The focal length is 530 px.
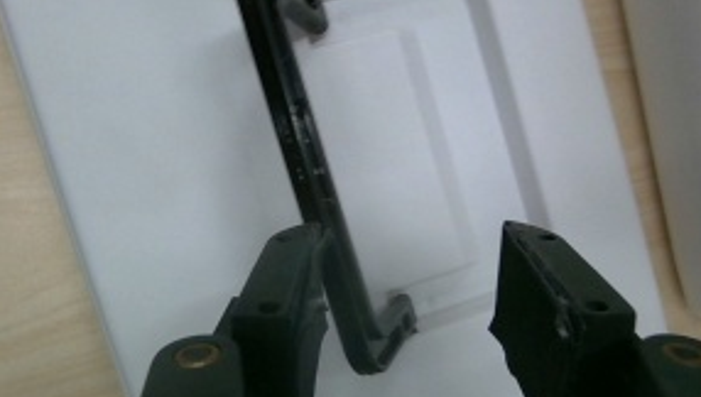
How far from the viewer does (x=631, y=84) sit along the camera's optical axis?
8.15 inches

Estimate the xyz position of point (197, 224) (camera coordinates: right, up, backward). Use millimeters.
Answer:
(-47, -8, -162)

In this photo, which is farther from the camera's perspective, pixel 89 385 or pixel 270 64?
pixel 89 385

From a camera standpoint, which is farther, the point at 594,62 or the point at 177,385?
the point at 594,62

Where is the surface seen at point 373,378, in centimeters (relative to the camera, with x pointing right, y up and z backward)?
(0.7, -5.7, -16.3)

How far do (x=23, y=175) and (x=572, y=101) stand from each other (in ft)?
0.60

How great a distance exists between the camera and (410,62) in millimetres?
174

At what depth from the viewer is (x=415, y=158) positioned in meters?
0.17

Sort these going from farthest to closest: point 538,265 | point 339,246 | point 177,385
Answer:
point 339,246, point 538,265, point 177,385

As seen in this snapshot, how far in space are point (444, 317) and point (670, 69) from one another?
0.383 ft

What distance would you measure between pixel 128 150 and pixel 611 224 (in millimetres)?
157

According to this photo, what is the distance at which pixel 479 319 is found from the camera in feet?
0.56

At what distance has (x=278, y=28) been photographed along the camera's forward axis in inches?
5.16

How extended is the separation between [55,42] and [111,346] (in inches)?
3.62

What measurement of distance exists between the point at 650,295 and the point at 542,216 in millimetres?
48

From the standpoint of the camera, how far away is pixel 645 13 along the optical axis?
19.1 centimetres

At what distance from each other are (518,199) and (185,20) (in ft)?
0.39

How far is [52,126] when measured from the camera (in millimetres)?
161

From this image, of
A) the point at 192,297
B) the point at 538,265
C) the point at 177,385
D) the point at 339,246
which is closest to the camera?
the point at 177,385

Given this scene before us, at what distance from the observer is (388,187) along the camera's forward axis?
0.560 feet

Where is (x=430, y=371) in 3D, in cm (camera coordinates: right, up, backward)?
(2.5, -5.5, -16.6)

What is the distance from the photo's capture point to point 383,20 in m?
0.17

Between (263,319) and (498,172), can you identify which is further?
(498,172)
